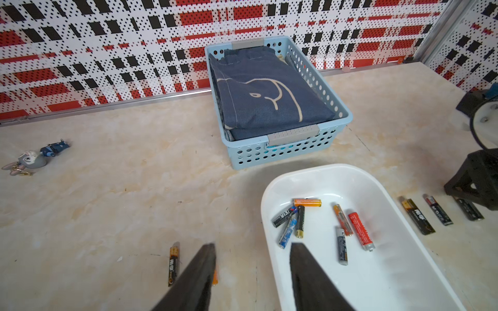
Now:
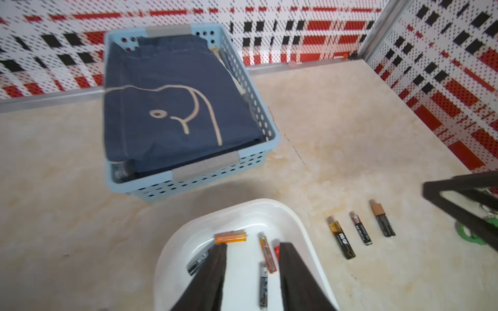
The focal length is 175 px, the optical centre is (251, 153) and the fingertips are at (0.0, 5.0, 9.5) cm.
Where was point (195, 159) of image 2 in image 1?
[282, 130]
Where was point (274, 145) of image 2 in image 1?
[347, 121]
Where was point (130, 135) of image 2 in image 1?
[238, 108]
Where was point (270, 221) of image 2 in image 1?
[343, 192]
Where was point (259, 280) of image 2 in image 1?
[336, 239]
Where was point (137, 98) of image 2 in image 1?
[238, 86]
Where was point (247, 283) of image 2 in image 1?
[325, 240]
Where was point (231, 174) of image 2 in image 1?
[301, 153]
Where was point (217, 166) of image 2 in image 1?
[301, 135]
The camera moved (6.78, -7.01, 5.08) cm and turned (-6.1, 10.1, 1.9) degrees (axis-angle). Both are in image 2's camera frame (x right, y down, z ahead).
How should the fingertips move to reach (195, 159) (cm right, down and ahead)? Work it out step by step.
Match in image 1: (282, 130)
Lens distortion: small
Without the rotation = (282, 130) rotated by (6.1, -10.1, -1.9) degrees = (250, 111)
Shift in x = 250 - 195 = 55 px
Pixels from centre = 250 - 251 = -1 px
Depth = (focal length × move right - pixels from centre × move ahead) / shift = (175 × 6.78 - (-1) × 5.08) / 55 = (1186.5 - (-5.08)) / 55 = 1191.58 / 55 = 21.7 cm
Right of the camera = (x - centre x) × depth / focal length = (195 - 251) × 21.7 / 175 = -6.9 cm
Down from the camera = (y - centre y) × depth / focal length = (159 - 153) × 21.7 / 175 = 0.7 cm
From the fingertips = (right, down, depth) - fingertips = (-6.9, 0.7, 21.7) - (0.0, 5.0, 9.5) = (-6.9, -4.3, 12.2) cm
Would the fingertips close on that exact spot? no
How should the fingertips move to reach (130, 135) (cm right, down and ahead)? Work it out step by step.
Match in image 1: (238, 108)
Lens distortion: small
Without the rotation = (238, 108) rotated by (6.1, -10.1, -1.9) degrees = (203, 87)
Shift in x = 203 - 130 = 73 px
Pixels from centre = 203 - 251 = -48 px
Depth = (focal length × move right - pixels from centre × move ahead) / shift = (175 × 6.78 - (-48) × 5.08) / 73 = (1186.5 - (-243.84)) / 73 = 1430.34 / 73 = 19.6 cm
Right of the camera = (x - centre x) × depth / focal length = (130 - 251) × 19.6 / 175 = -13.6 cm
Down from the camera = (y - centre y) × depth / focal length = (135 - 153) × 19.6 / 175 = -2.0 cm
From the fingertips = (right, down, depth) - fingertips = (-13.6, -2.0, 19.6) - (0.0, 5.0, 9.5) = (-13.6, -7.0, 10.1) cm
Would the fingertips close on that exact spot? no
